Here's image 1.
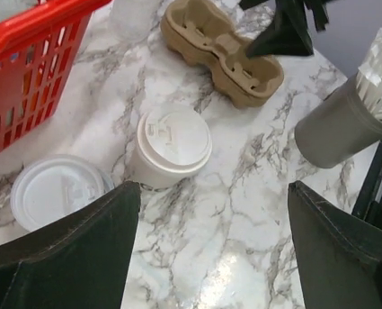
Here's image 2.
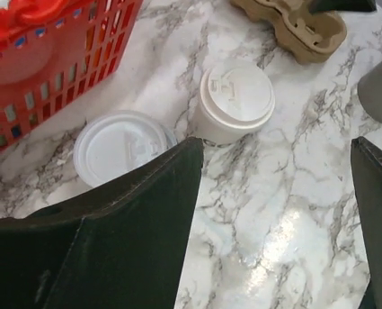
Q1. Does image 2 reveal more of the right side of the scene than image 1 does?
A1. no

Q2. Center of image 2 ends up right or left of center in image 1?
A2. left

